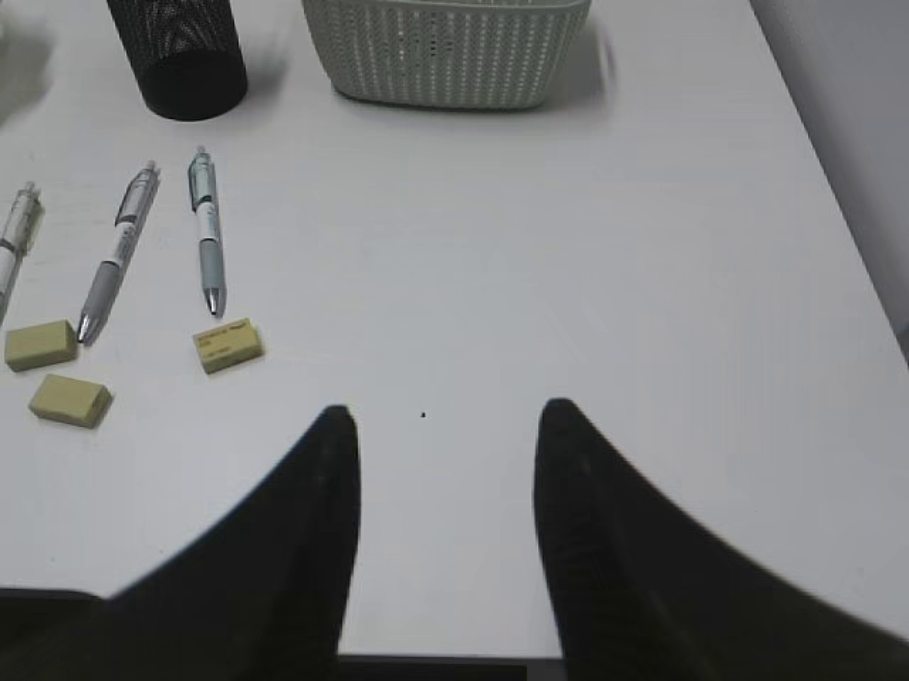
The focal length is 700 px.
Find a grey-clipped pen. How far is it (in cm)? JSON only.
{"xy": [203, 192], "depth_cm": 45.2}
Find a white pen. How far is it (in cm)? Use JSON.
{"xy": [20, 223], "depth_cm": 43.1}
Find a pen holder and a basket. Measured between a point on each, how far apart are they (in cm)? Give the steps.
Pen holder: at (181, 43), depth ≈ 45.7 cm
Basket: at (418, 53), depth ≈ 47.1 cm
Difference in the image plane ≈ 15.3 cm
Depth difference = 47.1 - 45.7 = 1.4 cm
Distance = √(difference in the image plane² + depth difference²) = √(15.3² + 1.4²) = 15.4 cm
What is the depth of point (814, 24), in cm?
55.1
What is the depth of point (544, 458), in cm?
11.2
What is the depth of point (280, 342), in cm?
39.1
